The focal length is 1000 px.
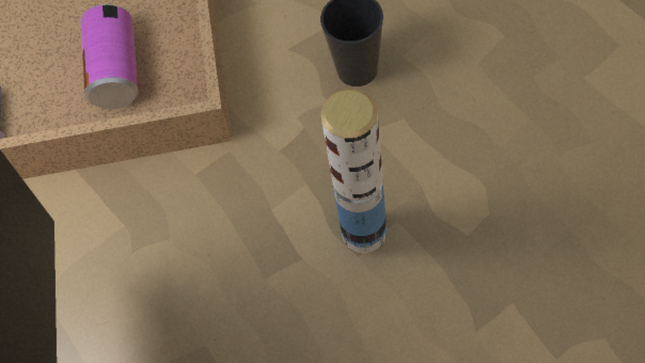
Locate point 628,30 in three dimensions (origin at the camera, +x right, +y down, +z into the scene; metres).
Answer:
(0.386, -0.190, 1.273)

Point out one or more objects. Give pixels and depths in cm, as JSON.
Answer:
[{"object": "can", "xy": [352, 143], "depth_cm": 93.8}]

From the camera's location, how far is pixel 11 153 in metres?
1.198

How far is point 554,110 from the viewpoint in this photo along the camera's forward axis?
1.227 meters

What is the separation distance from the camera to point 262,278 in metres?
1.158

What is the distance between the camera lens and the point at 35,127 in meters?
1.283

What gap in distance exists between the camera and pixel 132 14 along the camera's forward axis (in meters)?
1.355

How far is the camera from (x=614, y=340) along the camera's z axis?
1.085 metres

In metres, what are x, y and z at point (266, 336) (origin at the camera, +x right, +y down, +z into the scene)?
(-0.063, 0.175, 1.124)

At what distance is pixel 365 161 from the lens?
97.4cm

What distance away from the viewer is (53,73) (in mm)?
1321
